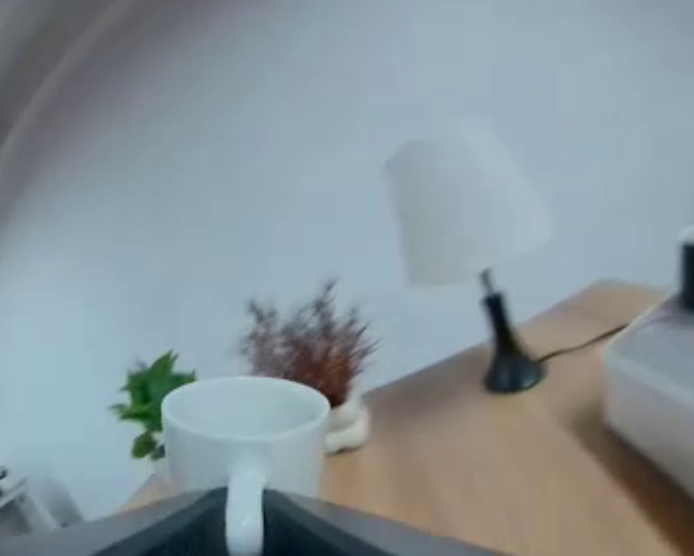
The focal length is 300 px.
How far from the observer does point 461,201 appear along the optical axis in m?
0.379

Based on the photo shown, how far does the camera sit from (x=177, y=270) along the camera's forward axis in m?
1.168

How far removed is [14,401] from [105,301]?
1519mm

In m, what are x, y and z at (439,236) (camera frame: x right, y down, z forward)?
(0.119, -0.054, 0.403)

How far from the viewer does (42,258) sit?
1.136m

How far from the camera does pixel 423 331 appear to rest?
1.126 meters

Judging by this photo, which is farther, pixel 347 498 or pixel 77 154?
pixel 77 154

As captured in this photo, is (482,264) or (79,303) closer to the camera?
(482,264)

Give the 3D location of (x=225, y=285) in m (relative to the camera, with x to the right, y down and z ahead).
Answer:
(-0.501, 0.021, 1.176)

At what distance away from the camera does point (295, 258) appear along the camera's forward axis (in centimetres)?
116.7

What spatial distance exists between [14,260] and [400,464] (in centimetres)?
228.9

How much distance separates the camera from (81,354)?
3.888ft

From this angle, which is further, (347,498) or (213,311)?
(213,311)

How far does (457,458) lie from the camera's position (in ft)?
1.203

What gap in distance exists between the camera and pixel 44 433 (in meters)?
1.212

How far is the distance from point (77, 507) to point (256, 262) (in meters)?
2.613

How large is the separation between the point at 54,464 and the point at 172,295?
1955 millimetres

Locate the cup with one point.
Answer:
(244,429)
